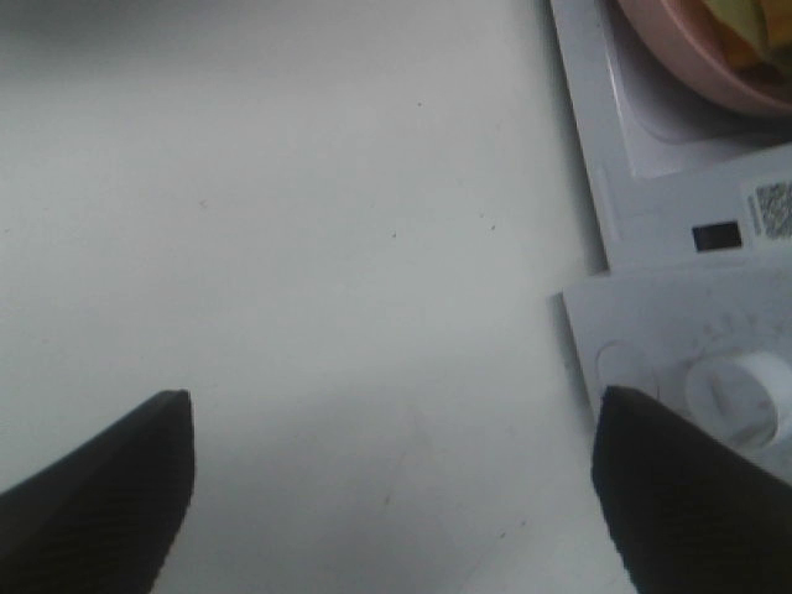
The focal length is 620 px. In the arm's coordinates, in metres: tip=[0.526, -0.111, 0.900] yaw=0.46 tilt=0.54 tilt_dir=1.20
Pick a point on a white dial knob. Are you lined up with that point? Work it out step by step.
White dial knob: pixel (743, 396)
Where the gripper would land: (238, 341)
Error right in the picture ≈ 0.154 m
Error up in the picture ≈ -0.014 m
Picture right, in the arm's axes = (cos(yaw), sin(yaw)) = (cos(0.46), sin(0.46)) = (0.896, 0.444)
Picture up, in the arm's axes = (-sin(yaw), cos(yaw)) = (-0.444, 0.896)
Move = error right × picture right + error up × picture up = 0.154 × (0.896, 0.444) + (-0.014) × (-0.444, 0.896) = (0.144, 0.056) m
Target = tip + move = (0.526, -0.111) + (0.144, 0.056) = (0.670, -0.055) m
Distance to move = √(0.144² + 0.056²) = 0.155 m
Lined up (within 0.02 m)? 0.155 ≥ 0.02, so no
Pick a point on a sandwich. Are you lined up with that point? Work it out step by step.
Sandwich: pixel (749, 25)
Where the gripper would land: (238, 341)
Error right in the picture ≈ 0.245 m
Error up in the picture ≈ 0.155 m
Picture right, in the arm's axes = (cos(yaw), sin(yaw)) = (cos(0.46), sin(0.46)) = (0.896, 0.444)
Picture up, in the arm's axes = (-sin(yaw), cos(yaw)) = (-0.444, 0.896)
Move = error right × picture right + error up × picture up = 0.245 × (0.896, 0.444) + 0.155 × (-0.444, 0.896) = (0.151, 0.248) m
Target = tip + move = (0.526, -0.111) + (0.151, 0.248) = (0.677, 0.137) m
Distance to move = √(0.151² + 0.248²) = 0.290 m
Lined up (within 0.02 m)? 0.290 ≥ 0.02, so no
